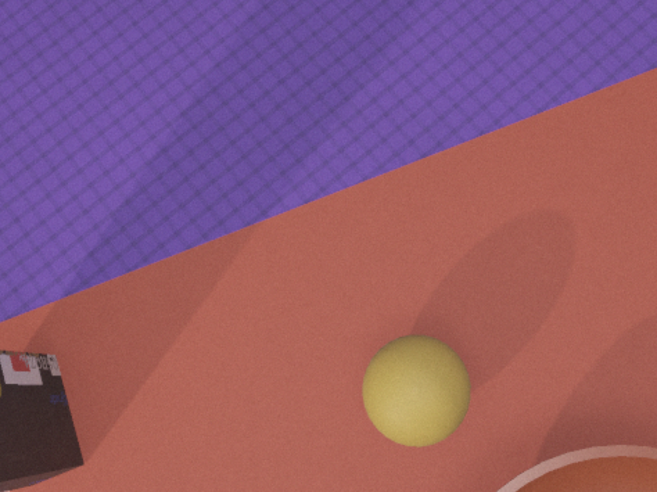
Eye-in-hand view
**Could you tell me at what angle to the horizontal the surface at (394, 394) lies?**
approx. 23 degrees

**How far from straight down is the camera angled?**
approx. 13 degrees

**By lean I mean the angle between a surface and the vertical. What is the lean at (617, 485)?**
approx. 53 degrees

